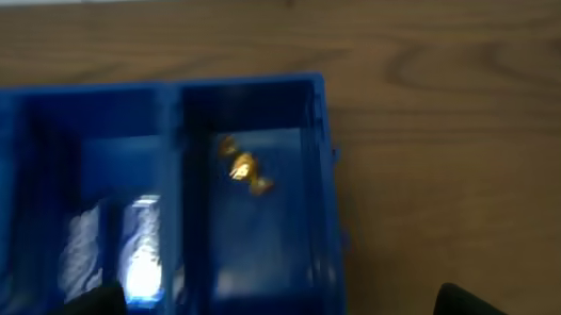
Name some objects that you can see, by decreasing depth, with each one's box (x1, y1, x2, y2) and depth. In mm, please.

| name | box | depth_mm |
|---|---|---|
| gold wrapped candy | [219, 136, 273, 195] | 276 |
| silver foil packet | [118, 195, 164, 308] | 244 |

